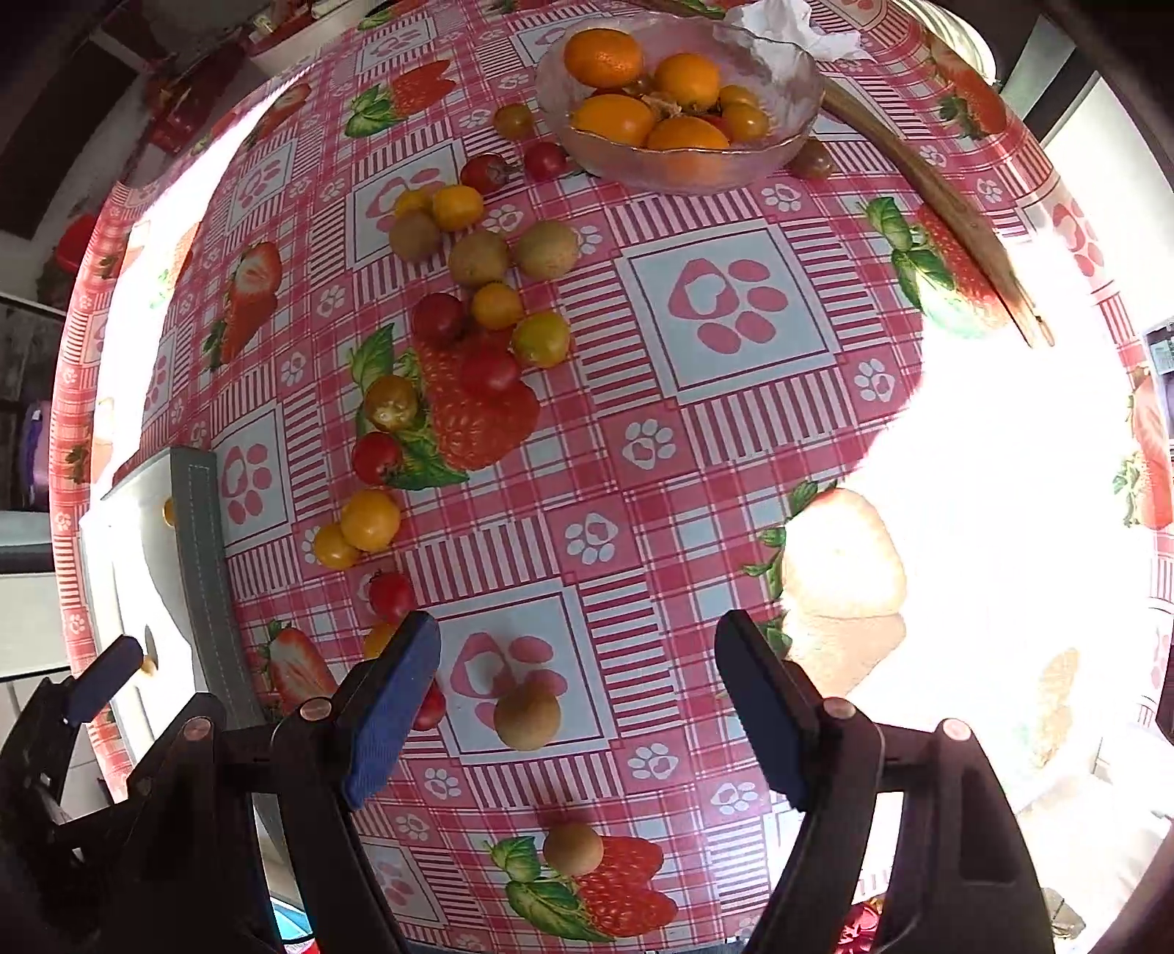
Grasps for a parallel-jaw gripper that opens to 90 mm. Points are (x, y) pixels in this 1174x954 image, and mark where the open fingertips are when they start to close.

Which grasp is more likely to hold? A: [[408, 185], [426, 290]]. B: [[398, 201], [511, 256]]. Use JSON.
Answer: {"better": "A", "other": "blocked"}

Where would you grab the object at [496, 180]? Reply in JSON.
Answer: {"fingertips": [[439, 181], [473, 238]]}

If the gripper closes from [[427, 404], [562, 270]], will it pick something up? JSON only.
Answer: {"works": false, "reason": "slips"}

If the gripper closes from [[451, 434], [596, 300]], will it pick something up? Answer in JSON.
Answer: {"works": true}

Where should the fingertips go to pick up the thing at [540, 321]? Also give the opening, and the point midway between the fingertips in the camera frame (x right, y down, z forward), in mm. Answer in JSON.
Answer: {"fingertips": [[448, 398], [596, 326]], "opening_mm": 65, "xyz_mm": [-22, -54, 169]}

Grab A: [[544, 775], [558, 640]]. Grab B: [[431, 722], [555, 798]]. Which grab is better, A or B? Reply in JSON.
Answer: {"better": "A", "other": "misses"}

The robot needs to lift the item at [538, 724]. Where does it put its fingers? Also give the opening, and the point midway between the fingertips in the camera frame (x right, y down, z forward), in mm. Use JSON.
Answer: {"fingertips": [[482, 677], [583, 740]], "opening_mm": 47, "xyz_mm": [-17, 81, 162]}

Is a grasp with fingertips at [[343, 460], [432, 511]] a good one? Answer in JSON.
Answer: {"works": true}

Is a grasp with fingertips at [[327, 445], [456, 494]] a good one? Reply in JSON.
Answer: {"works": true}

